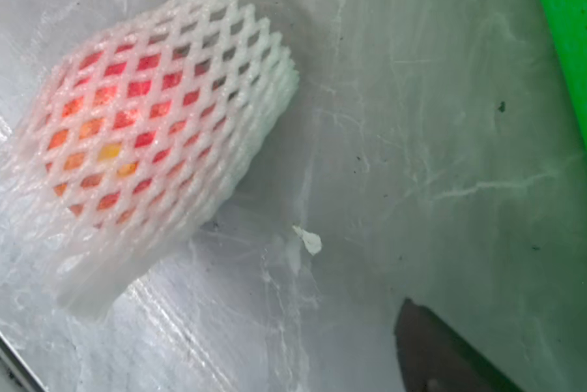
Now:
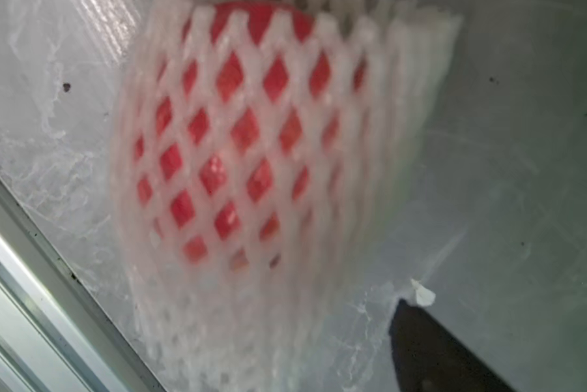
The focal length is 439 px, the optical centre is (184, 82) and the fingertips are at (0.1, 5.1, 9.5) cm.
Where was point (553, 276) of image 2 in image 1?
[398, 181]
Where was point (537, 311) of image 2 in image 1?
[407, 222]
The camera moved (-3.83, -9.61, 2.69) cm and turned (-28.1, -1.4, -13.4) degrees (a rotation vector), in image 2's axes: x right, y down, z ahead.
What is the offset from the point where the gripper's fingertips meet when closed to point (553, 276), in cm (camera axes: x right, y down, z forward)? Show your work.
Match in image 1: (398, 181)
Lens distortion: small
Without the rotation = (398, 181) rotated by (28.1, 1.4, 13.4) degrees = (405, 12)
Parallax in y = 12 − 276 = -264 px
Pixels from centre = 12 − 82 = -70 px
Depth = (focal length × move down − pixels from centre × move ahead) / parallax = (439 × (-9.61) − (-70) × 2.69) / (-264) = (-4218.79 − (-188.3)) / (-264) = -4030.49 / (-264) = 15.3 cm
Right of the camera ≈ 12.9 cm
Down from the camera ≈ 6.3 cm
Offset = (right, down, depth) − fingertips = (12.9, 6.3, 15.3) − (0.1, 5.1, 9.5) = (12.8, 1.2, 5.8) cm
If I closed now, would that point be between the fingertips? no
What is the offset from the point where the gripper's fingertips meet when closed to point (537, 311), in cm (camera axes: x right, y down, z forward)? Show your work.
Match in image 1: (407, 222)
Lens distortion: small
Without the rotation = (407, 222) rotated by (28.1, 1.4, 13.4) degrees = (395, 51)
Parallax in y = 51 − 311 = -260 px
Pixels from centre = 51 − 82 = -31 px
Depth = (focal length × move down − pixels from centre × move ahead) / parallax = (439 × (-9.61) − (-31) × 2.69) / (-260) = (-4218.79 − (-83.39)) / (-260) = -4135.4 / (-260) = 15.9 cm
Right of the camera ≈ 12.9 cm
Down from the camera ≈ 7.8 cm
Offset = (right, down, depth) − fingertips = (12.9, 7.8, 15.9) − (0.1, 5.1, 9.5) = (12.8, 2.7, 6.4) cm
If I closed now, would that point be between the fingertips? no
